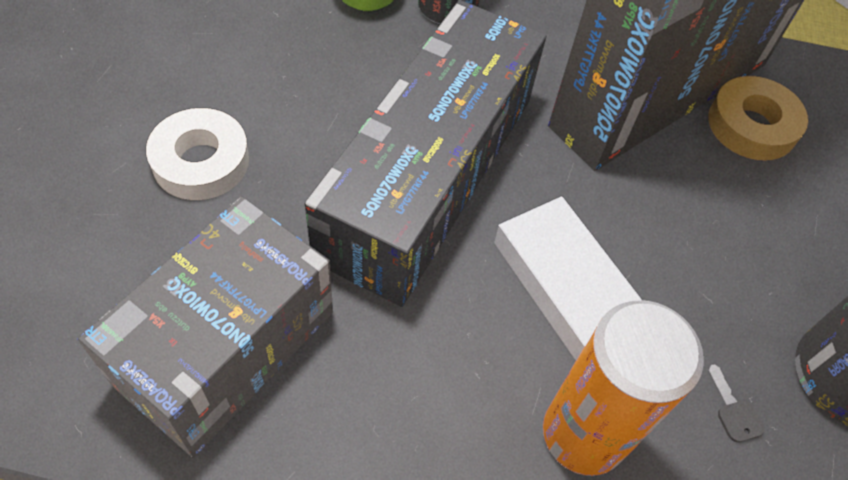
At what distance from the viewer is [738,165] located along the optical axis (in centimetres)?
60.6

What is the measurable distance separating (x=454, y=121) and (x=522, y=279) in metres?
0.118

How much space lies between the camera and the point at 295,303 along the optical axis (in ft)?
1.480

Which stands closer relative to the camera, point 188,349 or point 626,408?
point 626,408

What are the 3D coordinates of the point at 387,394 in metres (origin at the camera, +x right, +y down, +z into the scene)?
(-0.023, 0.097, 0.487)

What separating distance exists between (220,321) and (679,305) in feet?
1.014

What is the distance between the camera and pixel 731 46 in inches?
22.79

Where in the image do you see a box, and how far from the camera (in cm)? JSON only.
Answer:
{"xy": [563, 270], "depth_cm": 51.5}

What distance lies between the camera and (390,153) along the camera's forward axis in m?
0.497

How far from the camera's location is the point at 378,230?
0.466 meters

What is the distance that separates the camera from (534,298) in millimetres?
527

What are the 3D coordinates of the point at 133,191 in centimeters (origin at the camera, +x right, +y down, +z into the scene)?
(-20.9, -3.5, 55.6)

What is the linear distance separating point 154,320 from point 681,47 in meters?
0.377

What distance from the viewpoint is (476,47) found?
553mm

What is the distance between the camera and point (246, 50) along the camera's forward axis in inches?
25.05

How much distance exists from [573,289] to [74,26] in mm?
459

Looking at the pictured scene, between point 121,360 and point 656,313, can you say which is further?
point 121,360

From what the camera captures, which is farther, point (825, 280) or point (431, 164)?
point (825, 280)

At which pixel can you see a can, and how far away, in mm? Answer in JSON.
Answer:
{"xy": [622, 386], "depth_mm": 360}
